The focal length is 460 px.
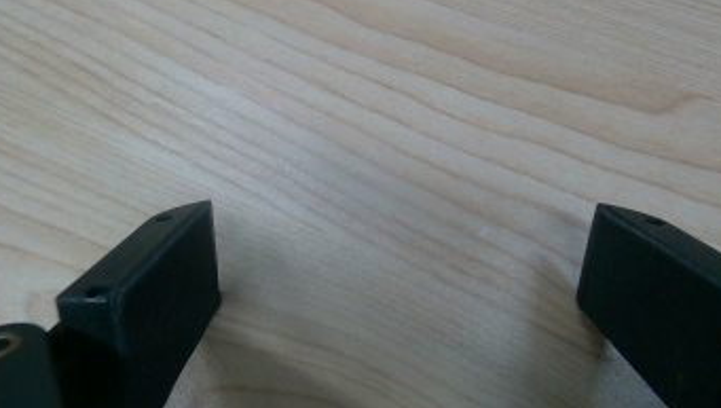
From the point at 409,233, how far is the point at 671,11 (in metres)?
0.116

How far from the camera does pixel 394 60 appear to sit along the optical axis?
0.449 feet

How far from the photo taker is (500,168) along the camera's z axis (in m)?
0.121

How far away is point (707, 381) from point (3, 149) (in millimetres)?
161

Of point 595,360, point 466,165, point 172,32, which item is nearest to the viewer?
point 595,360

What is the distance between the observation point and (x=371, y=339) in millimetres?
101

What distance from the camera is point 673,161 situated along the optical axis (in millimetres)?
122

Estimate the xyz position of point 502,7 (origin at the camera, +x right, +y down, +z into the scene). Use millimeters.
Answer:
(45, -63, 148)

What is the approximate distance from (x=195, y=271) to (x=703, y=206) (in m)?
0.122

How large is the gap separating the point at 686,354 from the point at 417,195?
65mm

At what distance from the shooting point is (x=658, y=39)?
0.142m

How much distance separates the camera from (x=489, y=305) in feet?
0.342

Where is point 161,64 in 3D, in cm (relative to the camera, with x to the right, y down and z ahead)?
(-5.9, -4.1, 13.5)

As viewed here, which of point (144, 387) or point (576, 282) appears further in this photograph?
point (576, 282)

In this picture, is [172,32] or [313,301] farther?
[172,32]

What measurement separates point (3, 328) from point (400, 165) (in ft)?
0.290

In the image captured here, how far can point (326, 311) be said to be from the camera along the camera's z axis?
10.4cm

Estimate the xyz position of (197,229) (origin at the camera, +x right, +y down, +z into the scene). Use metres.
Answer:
(-0.030, 0.005, 0.083)

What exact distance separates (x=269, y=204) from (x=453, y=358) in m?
0.057

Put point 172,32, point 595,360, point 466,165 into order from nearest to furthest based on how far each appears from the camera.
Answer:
point 595,360 → point 466,165 → point 172,32

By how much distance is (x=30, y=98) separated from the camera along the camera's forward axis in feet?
0.425

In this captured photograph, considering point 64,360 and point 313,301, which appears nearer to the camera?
point 64,360

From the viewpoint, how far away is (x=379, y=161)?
0.121 meters
